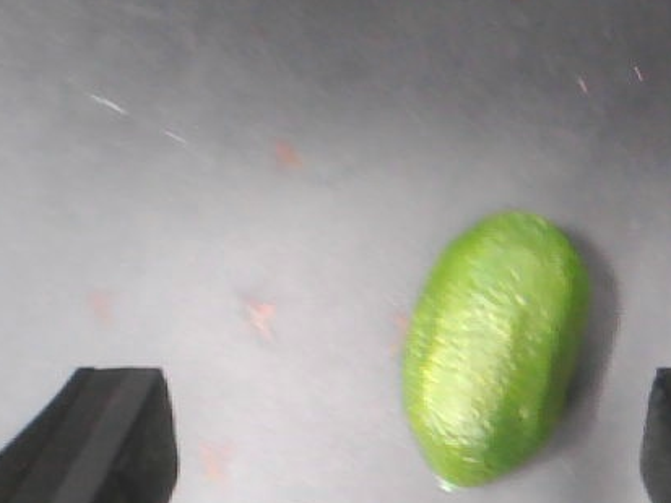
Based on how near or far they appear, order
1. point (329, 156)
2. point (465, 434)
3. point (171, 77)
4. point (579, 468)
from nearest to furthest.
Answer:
point (465, 434) < point (579, 468) < point (329, 156) < point (171, 77)

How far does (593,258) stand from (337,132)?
0.103 m

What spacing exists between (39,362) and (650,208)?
8.96 inches

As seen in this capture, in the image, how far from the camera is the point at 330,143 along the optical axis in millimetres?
295

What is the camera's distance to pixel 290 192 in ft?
0.972

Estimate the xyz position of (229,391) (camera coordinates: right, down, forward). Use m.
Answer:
(-0.037, 0.049, 0.290)

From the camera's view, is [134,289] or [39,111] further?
[39,111]

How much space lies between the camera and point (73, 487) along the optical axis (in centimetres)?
9.4

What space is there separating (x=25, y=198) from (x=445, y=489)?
196mm

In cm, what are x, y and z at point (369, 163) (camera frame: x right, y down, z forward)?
(1.2, -3.2, 28.9)

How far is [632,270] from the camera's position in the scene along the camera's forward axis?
0.844 feet

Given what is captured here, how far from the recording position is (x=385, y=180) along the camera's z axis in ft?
0.939

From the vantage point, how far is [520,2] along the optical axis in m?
0.283

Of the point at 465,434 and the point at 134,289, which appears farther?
the point at 134,289

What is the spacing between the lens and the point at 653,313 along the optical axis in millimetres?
253

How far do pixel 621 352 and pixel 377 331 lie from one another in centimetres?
8.1

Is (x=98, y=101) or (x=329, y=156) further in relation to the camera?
(x=98, y=101)

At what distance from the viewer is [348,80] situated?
0.975 ft

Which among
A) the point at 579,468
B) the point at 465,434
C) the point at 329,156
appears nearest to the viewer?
the point at 465,434

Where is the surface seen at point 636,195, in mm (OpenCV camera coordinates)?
(101, -19, 261)

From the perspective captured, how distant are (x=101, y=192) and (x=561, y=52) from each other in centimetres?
18.1

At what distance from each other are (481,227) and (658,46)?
99 mm

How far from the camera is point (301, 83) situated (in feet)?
0.991
